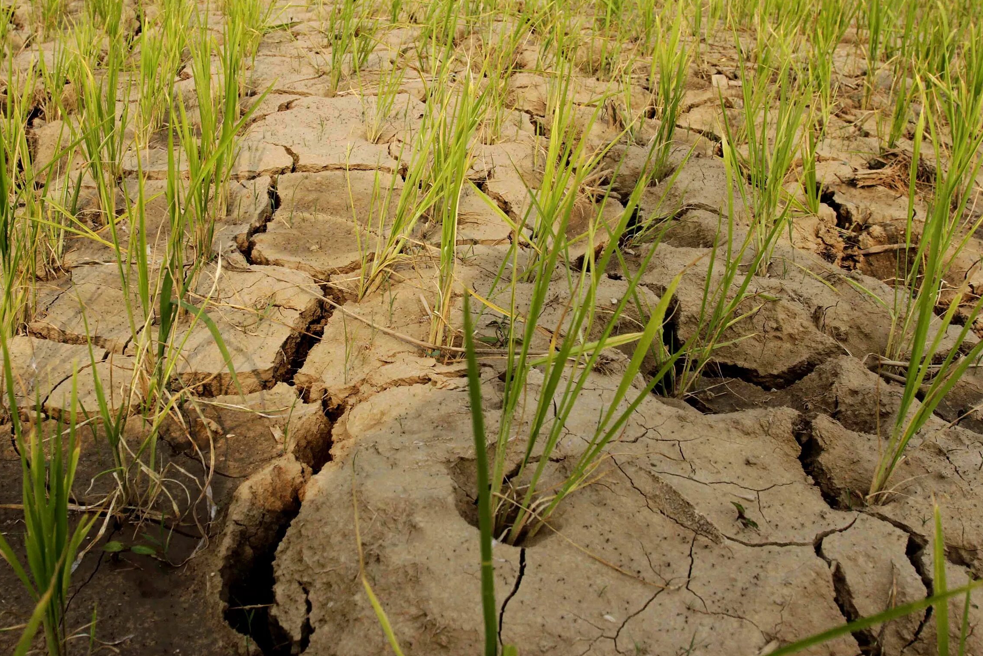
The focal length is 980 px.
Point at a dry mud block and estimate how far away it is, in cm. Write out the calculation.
Position in the image: (224, 300)
Edge pixels: (39, 314), (307, 326)
Span in pixels = sqrt((307 - 39)**2 + (326 - 314)**2) = 268 px
Physical span ~ 23.9 cm
Depth = focal length * physical span / span in pixels = 980 * 23.9 / 268 = 87.4 cm
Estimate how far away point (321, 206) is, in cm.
109.2
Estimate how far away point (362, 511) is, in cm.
66.6
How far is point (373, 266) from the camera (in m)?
0.900
